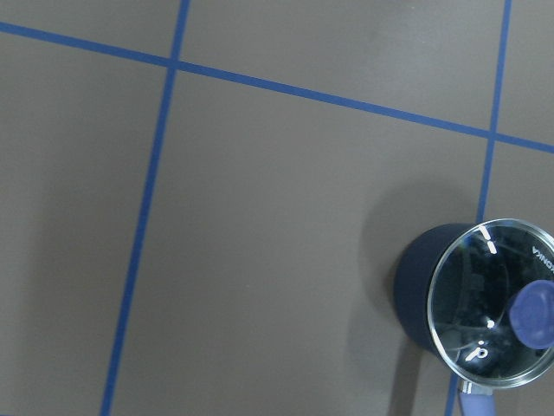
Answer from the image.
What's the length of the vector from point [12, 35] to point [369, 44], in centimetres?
39.3
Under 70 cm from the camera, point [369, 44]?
Yes
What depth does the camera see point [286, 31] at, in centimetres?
46.7
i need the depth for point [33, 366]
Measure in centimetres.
41.5
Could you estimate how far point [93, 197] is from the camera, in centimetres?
42.7
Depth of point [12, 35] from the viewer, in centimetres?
41.6
